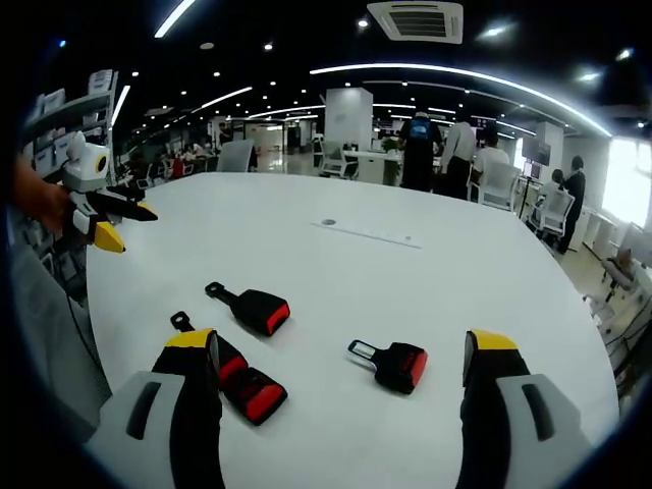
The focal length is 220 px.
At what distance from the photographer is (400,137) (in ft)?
8.47

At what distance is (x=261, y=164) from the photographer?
18.018ft

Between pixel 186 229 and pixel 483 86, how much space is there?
5.69 meters

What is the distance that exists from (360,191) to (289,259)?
2.042 ft

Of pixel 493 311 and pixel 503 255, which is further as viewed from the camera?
pixel 503 255

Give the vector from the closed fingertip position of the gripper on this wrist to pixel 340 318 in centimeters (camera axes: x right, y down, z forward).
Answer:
(0.8, 4.4, 15.8)

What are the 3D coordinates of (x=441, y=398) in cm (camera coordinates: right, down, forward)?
(11.6, 16.8, 16.2)

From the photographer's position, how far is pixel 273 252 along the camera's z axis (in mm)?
441

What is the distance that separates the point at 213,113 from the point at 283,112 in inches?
95.84

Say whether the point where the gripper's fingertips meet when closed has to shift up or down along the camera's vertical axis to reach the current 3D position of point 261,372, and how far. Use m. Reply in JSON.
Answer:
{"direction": "down", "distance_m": 0.067}

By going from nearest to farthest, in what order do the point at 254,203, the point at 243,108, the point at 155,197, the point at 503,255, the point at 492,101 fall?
the point at 503,255 → the point at 254,203 → the point at 155,197 → the point at 492,101 → the point at 243,108

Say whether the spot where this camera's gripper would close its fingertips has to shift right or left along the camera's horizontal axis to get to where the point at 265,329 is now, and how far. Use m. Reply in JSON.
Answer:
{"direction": "left", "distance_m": 0.086}

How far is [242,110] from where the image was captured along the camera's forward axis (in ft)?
18.91

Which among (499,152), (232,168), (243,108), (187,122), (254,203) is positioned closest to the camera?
(254,203)

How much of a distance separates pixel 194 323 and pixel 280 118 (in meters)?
6.98

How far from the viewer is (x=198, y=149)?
16.917 feet

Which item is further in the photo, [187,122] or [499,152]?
[187,122]

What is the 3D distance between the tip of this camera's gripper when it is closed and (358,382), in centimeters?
11.5

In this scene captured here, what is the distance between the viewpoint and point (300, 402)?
0.17 metres

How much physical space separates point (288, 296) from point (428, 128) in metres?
2.79

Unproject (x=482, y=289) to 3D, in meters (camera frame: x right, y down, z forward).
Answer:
(0.278, 0.090, 0.324)

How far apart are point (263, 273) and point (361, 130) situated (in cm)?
562.0

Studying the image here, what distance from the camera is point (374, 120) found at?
226.21 inches

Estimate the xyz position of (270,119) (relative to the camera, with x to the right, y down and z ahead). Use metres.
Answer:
(-1.923, -3.786, 5.785)

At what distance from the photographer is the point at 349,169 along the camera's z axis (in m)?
3.23

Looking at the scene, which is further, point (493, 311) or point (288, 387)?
point (493, 311)

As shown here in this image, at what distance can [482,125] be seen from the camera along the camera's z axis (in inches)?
88.56
